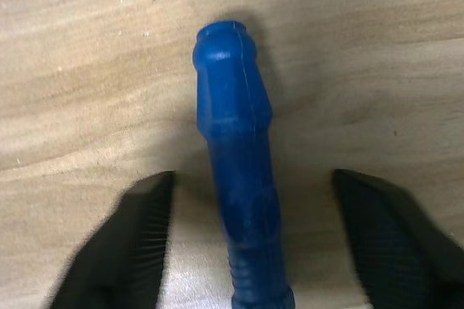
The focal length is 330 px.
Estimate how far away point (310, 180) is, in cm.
10.4
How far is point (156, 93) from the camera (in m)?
0.108
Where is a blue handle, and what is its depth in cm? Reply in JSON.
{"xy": [240, 199], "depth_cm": 9.0}
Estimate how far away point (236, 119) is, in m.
0.089
